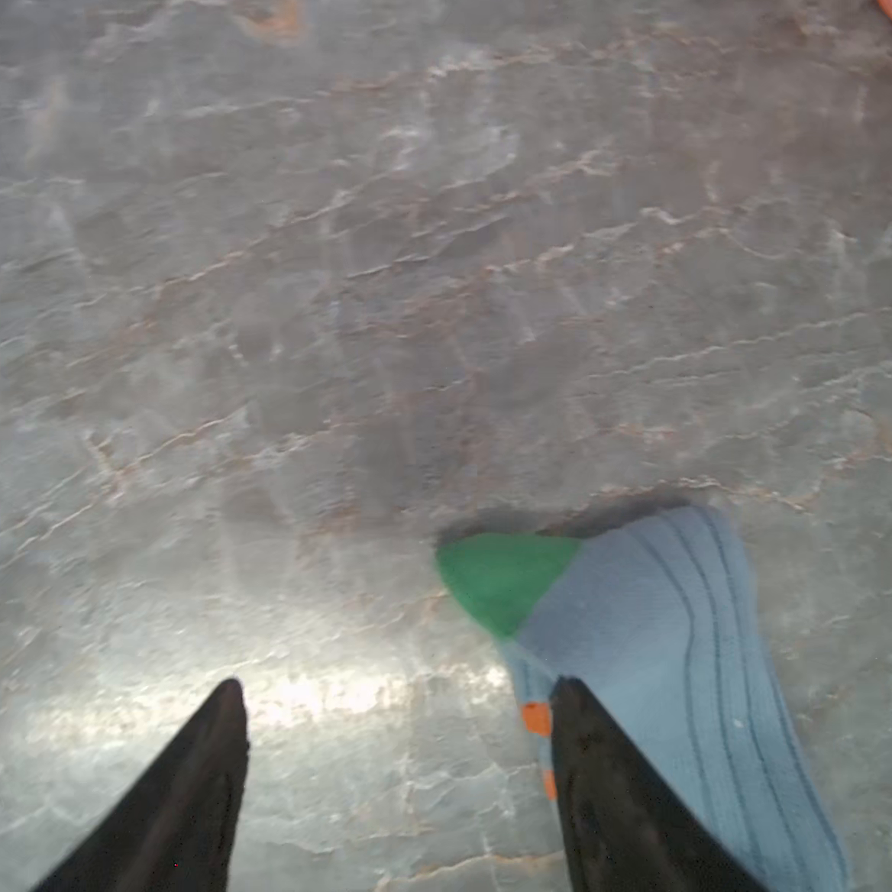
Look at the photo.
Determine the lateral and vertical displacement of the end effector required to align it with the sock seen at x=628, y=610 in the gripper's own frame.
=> right 6.7cm and down 2.5cm
